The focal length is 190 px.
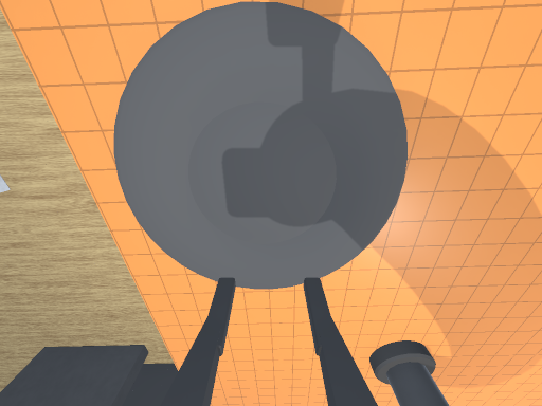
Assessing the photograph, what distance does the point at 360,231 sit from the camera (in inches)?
6.97

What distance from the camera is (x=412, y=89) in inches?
5.56

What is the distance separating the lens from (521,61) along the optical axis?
5.27 inches

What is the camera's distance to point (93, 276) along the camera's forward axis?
45.38 inches

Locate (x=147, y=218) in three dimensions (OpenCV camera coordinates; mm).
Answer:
(-111, 14, 168)

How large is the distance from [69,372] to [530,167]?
2.366 meters

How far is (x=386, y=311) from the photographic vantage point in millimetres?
253

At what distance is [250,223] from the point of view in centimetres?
18.8

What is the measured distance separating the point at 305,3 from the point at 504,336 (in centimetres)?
48.9

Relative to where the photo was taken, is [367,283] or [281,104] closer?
[281,104]

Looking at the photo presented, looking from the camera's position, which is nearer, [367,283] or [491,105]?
[491,105]

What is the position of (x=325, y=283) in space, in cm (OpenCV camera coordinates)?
(6.7, 10.0, 23.0)

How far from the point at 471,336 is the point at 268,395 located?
1.183 ft

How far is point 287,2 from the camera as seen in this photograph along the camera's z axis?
0.395 ft

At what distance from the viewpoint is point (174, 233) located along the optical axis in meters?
0.180

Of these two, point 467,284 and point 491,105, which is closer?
point 491,105

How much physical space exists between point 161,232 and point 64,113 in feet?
0.390
